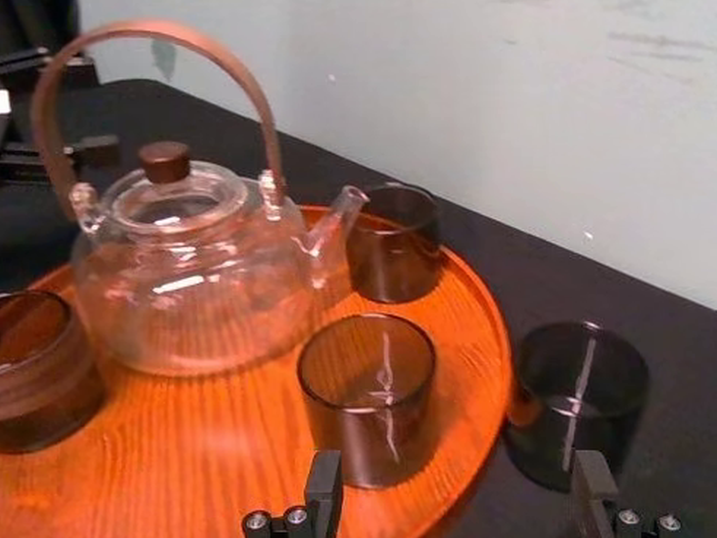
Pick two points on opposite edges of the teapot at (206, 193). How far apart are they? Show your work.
Actual size ≈ 18.4 cm
Edges: (161, 21), (251, 361)
Size in pixels = √((251 − 161)² + (361 − 21)²) = 352 px
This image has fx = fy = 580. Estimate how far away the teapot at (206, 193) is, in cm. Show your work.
Distance = focal length × actual size ÷ size in pixels = 580 × 18.4 ÷ 352 = 30.3 cm
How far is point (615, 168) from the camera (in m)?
0.412
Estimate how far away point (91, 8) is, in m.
0.878
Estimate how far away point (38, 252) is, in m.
0.465
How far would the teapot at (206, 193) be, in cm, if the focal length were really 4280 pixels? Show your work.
Distance = focal length × actual size ÷ size in pixels = 4280 × 18.4 ÷ 352 = 223.7 cm
